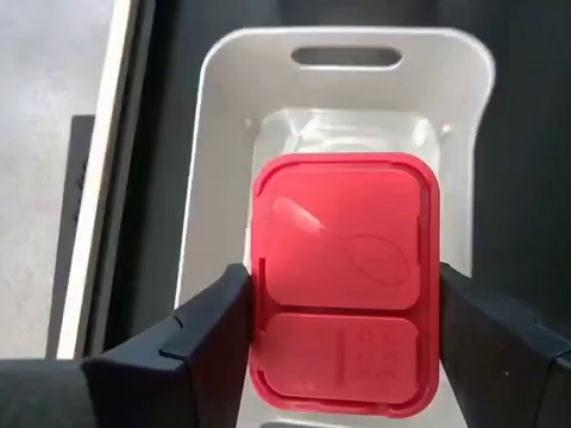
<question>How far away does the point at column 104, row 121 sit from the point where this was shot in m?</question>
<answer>0.263 meters</answer>
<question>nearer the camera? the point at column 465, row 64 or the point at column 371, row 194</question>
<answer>The point at column 371, row 194</answer>
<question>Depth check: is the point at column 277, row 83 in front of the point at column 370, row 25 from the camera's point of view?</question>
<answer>Yes</answer>
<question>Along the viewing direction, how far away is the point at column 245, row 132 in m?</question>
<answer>0.253 meters</answer>
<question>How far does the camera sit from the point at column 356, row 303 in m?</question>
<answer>0.086 meters</answer>
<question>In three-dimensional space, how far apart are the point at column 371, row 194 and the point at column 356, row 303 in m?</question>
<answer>0.025 meters</answer>
